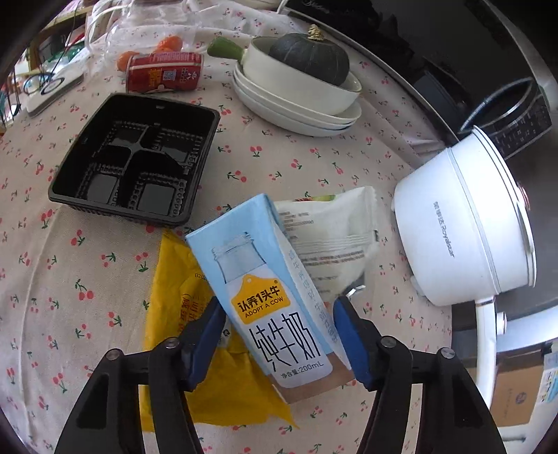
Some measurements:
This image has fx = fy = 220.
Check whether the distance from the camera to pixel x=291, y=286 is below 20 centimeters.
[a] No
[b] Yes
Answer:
[b]
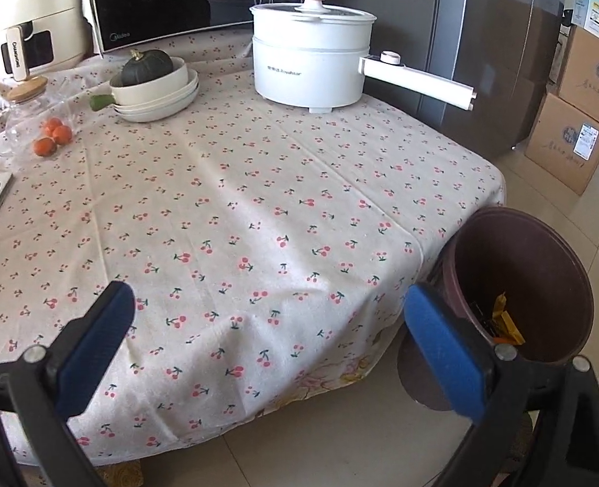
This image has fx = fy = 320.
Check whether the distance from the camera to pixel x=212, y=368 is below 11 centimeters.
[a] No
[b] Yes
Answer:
[a]
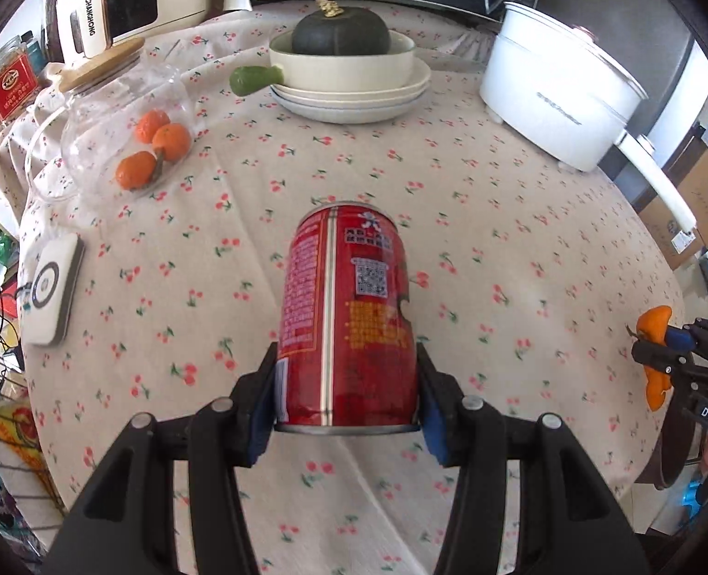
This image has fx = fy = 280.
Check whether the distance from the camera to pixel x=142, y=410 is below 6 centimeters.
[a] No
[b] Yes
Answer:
[a]
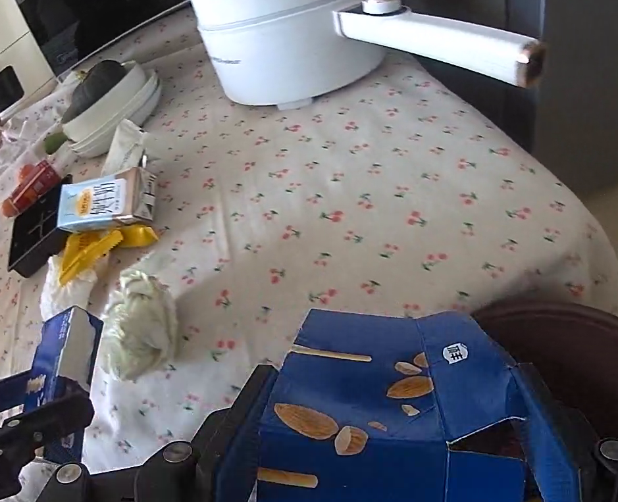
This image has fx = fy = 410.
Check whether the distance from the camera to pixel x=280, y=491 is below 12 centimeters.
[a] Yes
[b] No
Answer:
[a]
